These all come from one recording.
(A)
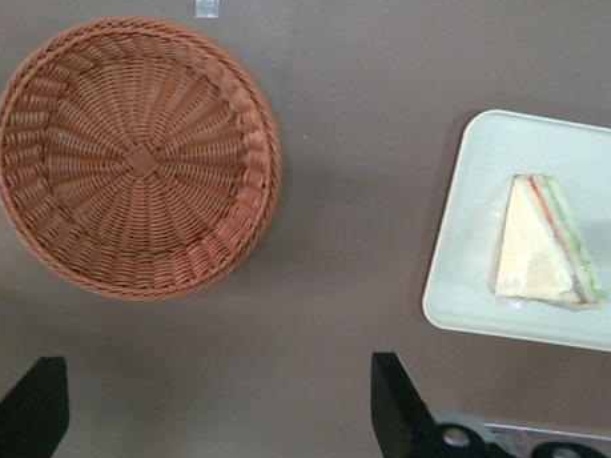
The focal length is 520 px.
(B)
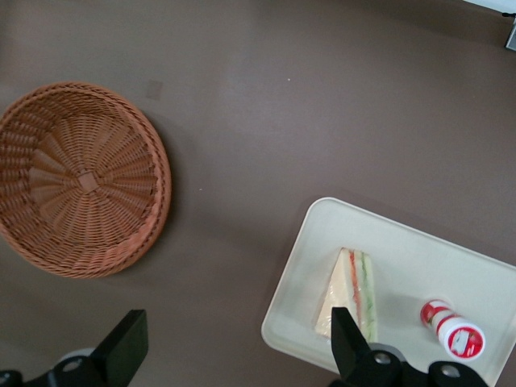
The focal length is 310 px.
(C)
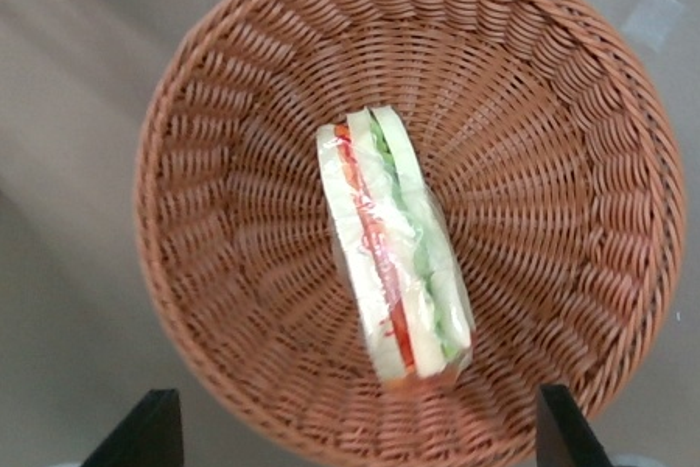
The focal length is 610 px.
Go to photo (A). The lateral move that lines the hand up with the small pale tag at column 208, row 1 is three centimetres to the left.
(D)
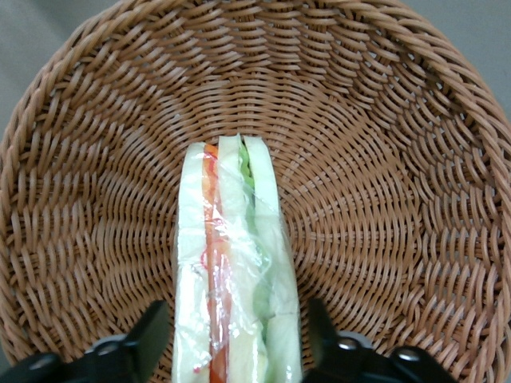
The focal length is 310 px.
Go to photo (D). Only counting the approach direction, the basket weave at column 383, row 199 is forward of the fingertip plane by four centimetres.
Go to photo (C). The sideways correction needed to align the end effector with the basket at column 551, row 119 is ten centimetres to the right.
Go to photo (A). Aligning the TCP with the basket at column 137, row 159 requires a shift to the left.
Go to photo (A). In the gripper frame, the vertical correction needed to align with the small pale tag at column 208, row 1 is seventeen centimetres up.
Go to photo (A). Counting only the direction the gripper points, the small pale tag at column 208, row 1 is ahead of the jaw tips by forty-one centimetres.
